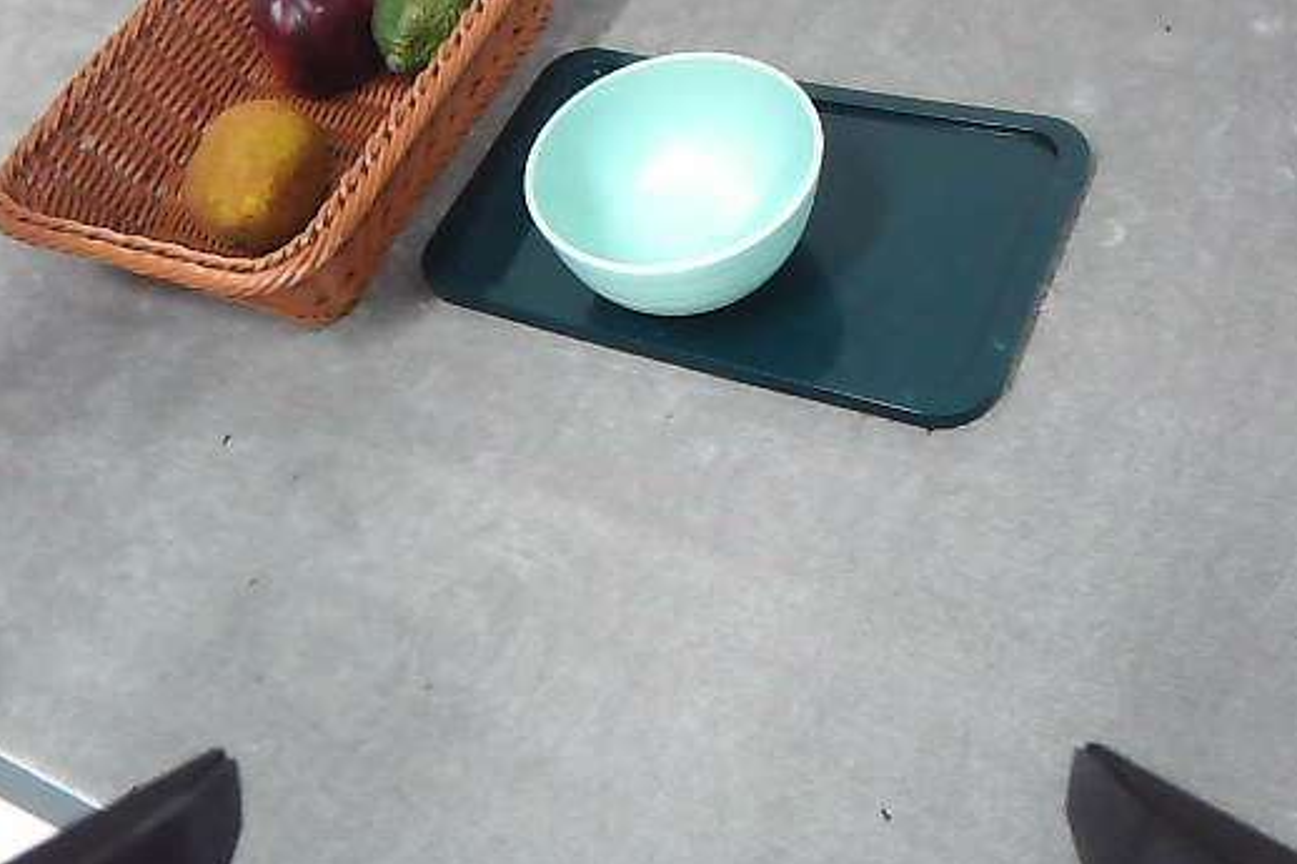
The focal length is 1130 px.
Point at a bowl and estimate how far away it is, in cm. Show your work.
Pixel: (669, 179)
Edge pixels: (579, 279), (785, 73)
Size in the image = √((785 − 579)² + (279 − 73)²) = 291 px
True size ≈ 11.9 cm
Depth = focal length × true size / size in the image = 1130 × 11.9 / 291 = 46.2 cm
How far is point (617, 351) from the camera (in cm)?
48.1
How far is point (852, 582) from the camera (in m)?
0.406
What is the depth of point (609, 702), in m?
0.400
